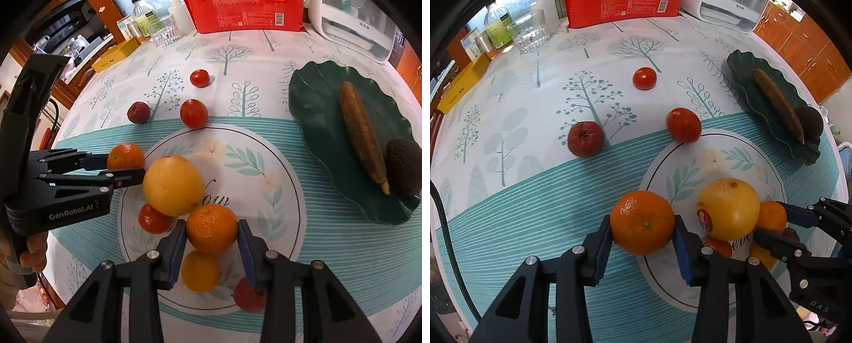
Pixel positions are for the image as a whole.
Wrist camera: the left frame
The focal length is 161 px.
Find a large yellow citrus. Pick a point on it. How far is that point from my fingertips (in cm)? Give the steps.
Where the fingertips would meet: pixel (212, 225), depth ≈ 12.9 cm
Large yellow citrus: pixel (173, 184), depth ≈ 11.8 cm
Forward = object depth − fingertip depth = 11.8 − 12.9 = -1.1 cm
Right of the fingertips ≈ -3.0 cm
Down from the fingertips ≈ -3.4 cm
Total distance = √(forward² + right² + down²) = √((-1.1)² + (-3.0)² + (-3.4)²) = 4.7 cm
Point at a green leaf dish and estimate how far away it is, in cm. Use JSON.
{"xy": [316, 106], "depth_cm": 14.2}
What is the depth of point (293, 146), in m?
0.149
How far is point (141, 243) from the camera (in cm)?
15.3
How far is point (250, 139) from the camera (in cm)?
16.2
